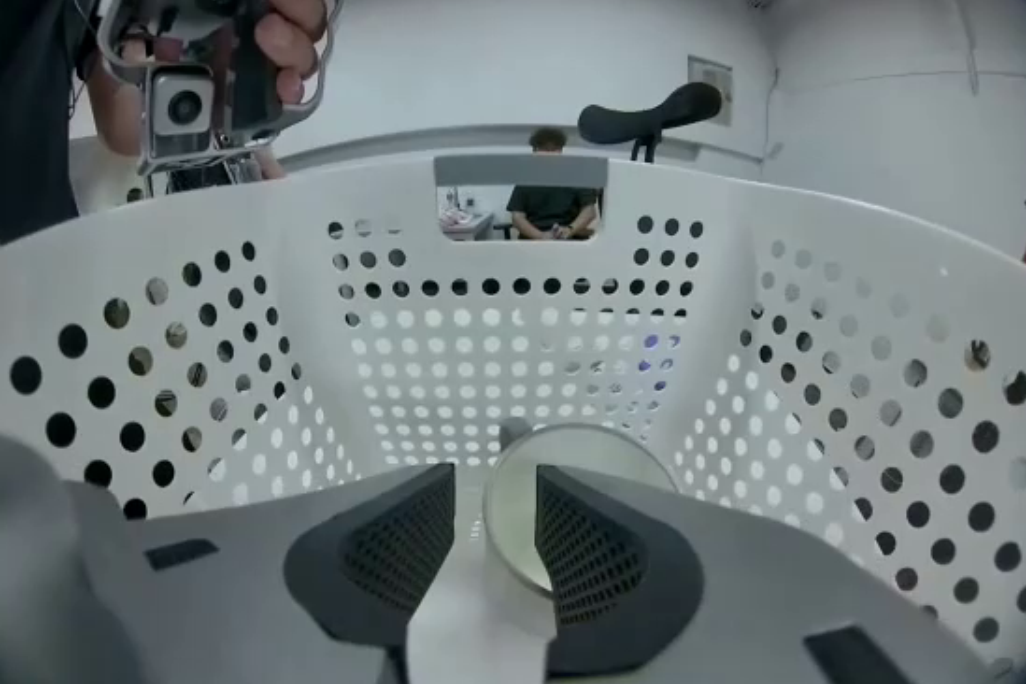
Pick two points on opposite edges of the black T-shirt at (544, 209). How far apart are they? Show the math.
True span ≈ 46.3 cm
Edge pixels: (509, 209), (582, 209)
Span in pixels = 582 − 509 = 73 px
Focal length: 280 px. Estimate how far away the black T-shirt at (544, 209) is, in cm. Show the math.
Depth = focal length × true span / span in pixels = 280 × 46.3 / 73 = 177.6 cm
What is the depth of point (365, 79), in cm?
187.1
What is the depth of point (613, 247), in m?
0.133
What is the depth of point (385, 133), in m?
2.110
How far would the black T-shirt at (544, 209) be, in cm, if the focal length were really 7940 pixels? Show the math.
Depth = focal length × true span / span in pixels = 7940 × 46.3 / 73 = 5035.9 cm
